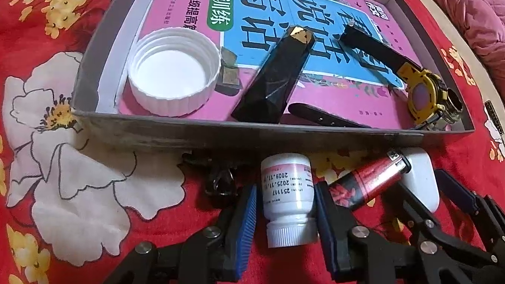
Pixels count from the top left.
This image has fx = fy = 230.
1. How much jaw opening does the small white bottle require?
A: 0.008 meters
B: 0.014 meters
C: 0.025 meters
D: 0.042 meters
C
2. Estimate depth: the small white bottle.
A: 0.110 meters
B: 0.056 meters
A
